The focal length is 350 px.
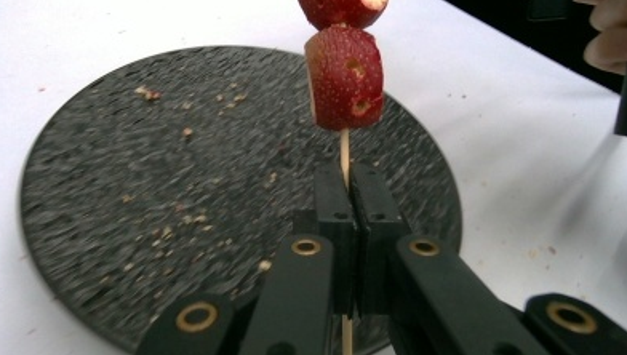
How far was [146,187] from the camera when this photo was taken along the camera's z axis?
0.531ft

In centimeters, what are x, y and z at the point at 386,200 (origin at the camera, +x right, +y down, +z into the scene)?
(1.8, 0.6, 8.7)

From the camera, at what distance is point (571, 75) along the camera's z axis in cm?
38.5

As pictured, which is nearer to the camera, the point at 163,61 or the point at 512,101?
the point at 163,61

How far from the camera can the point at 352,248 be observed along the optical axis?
8.1cm

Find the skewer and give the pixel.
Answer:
(343, 152)

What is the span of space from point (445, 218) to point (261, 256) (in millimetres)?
94

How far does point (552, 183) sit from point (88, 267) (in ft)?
0.93

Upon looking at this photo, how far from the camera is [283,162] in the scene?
0.20m

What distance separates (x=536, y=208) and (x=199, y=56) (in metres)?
0.24

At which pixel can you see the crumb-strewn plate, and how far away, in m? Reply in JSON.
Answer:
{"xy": [130, 203], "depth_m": 0.153}

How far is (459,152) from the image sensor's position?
9.89 inches

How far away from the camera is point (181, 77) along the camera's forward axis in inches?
8.45

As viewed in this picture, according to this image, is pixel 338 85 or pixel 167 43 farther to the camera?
pixel 167 43

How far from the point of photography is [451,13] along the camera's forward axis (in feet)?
1.45

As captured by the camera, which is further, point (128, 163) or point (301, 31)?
point (301, 31)

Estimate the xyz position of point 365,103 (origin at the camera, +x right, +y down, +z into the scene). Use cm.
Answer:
(1.4, -2.0, 9.1)

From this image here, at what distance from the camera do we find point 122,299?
12.1 centimetres

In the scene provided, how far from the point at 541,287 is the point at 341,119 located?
165 millimetres
